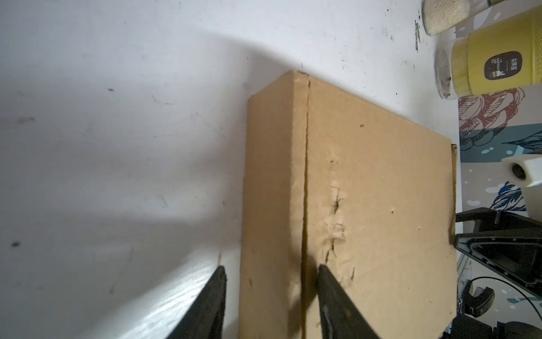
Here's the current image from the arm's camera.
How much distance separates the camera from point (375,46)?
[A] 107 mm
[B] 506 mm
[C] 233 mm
C
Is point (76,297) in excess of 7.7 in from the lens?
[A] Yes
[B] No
B
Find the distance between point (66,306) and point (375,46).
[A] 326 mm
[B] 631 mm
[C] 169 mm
A
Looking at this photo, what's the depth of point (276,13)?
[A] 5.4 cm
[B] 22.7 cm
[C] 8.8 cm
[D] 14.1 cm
D
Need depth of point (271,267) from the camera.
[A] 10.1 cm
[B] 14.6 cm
A
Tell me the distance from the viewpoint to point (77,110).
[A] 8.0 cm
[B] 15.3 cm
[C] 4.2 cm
A
